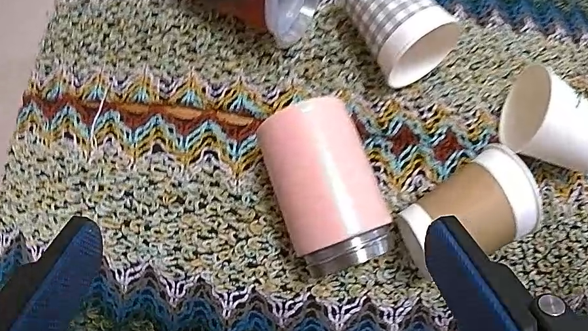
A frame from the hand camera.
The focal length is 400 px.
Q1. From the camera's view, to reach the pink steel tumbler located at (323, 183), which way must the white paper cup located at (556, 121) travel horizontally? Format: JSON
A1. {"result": "left"}

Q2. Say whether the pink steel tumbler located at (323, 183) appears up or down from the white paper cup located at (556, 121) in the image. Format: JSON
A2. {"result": "down"}

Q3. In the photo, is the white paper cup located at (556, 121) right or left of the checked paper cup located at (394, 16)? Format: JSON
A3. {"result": "right"}

